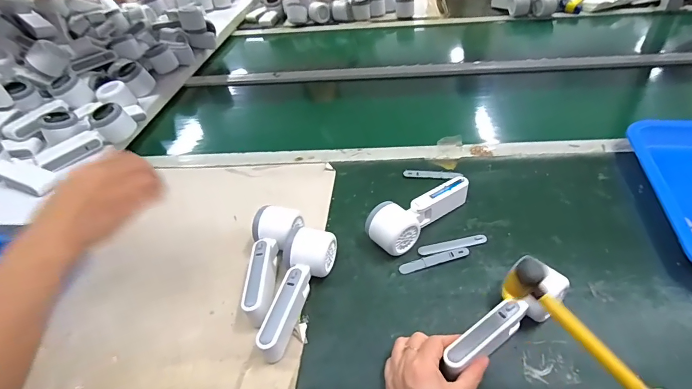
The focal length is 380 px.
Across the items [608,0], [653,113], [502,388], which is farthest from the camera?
[653,113]

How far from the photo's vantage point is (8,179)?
2.231 ft

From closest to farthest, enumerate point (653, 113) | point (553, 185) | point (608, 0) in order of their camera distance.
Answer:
point (553, 185) → point (608, 0) → point (653, 113)

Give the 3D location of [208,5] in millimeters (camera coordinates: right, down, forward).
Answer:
(-450, -625, 1369)

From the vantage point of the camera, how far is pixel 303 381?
15.86 inches

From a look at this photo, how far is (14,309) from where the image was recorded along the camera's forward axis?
38.0 centimetres

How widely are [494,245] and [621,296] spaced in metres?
0.158

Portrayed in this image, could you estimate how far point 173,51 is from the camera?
3.293 feet

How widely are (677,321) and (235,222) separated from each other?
23.36 inches

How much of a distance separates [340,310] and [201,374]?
0.167 meters

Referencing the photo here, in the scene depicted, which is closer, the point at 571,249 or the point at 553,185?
the point at 571,249

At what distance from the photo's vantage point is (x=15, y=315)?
14.94 inches

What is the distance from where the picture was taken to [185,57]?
40.88 inches

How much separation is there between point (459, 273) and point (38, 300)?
0.453 meters

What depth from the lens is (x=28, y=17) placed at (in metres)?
0.946

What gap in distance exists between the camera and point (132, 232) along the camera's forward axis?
0.557 meters

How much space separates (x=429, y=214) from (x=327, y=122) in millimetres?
340

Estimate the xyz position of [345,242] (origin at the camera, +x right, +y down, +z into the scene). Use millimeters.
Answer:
(1, 70, 546)

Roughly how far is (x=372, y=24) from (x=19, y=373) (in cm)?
124.5

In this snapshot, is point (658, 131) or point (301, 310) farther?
point (658, 131)

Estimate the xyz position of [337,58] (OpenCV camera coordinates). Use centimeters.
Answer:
(-2.2, -44.8, 131.7)

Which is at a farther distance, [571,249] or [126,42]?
[126,42]

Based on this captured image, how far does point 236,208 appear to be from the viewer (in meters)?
0.627
